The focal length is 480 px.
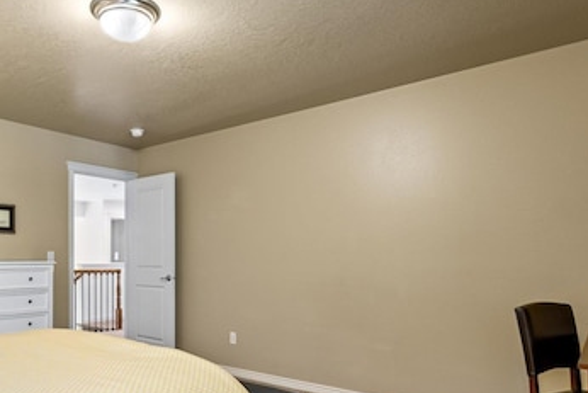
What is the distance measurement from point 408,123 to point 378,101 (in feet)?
1.01

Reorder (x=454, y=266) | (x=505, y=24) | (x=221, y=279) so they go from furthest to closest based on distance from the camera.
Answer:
1. (x=221, y=279)
2. (x=454, y=266)
3. (x=505, y=24)

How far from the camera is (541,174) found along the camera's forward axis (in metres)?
3.34

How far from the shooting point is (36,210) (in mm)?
4255

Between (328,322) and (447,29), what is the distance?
2245 millimetres

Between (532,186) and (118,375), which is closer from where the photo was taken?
(118,375)

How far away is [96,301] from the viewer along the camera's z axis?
7.29 metres

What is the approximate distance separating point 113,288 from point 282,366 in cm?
452

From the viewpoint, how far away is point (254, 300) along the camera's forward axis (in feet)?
14.5

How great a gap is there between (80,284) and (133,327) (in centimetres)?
266

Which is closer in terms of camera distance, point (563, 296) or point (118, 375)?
point (118, 375)

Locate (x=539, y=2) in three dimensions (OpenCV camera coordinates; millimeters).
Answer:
(1164, -925, 2787)

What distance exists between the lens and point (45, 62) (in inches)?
117

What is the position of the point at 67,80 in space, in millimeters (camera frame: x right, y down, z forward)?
(-1609, -820, 3284)

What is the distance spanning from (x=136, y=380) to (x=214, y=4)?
1.84m

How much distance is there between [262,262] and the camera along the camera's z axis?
4397 mm

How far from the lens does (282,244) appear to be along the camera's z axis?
4.29 metres

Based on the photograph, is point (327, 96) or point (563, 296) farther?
point (327, 96)

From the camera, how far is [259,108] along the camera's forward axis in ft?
13.7

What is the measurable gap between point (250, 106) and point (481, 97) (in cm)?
167

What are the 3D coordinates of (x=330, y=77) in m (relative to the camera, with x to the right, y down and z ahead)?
(0.22, -0.80, 3.57)

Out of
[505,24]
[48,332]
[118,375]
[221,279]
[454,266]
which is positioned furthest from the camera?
[221,279]

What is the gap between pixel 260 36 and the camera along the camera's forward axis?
288 cm
